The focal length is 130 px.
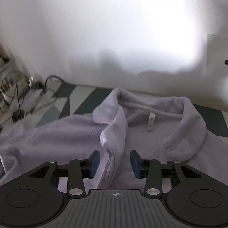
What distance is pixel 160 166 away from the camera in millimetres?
79

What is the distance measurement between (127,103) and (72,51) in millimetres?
190

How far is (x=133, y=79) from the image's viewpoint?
0.27 metres

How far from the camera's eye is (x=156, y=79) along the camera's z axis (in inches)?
9.75

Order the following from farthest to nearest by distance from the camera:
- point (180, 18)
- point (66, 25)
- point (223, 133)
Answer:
point (66, 25) > point (223, 133) > point (180, 18)

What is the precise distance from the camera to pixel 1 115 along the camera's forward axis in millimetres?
432

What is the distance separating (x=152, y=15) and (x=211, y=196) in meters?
0.23

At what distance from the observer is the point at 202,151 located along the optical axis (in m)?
0.15

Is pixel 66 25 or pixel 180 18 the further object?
pixel 66 25

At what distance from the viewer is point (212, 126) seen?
20.0 cm

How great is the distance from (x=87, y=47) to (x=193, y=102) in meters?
0.26

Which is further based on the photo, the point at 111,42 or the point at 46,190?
the point at 111,42

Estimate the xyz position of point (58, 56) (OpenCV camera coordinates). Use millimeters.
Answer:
(-153, -161, 317)

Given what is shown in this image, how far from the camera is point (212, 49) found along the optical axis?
0.15 m

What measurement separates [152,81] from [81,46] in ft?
0.57

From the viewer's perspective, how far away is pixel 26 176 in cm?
5.9

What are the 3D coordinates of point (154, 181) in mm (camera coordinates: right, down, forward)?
(22, 36, 63)

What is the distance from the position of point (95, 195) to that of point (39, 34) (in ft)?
1.28

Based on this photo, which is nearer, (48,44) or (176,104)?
(176,104)

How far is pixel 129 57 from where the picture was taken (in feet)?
0.79

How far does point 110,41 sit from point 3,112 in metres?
0.54

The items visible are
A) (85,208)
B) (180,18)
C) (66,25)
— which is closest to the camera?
(85,208)

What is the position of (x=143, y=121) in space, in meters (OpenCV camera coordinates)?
(0.050, 0.012, 0.221)
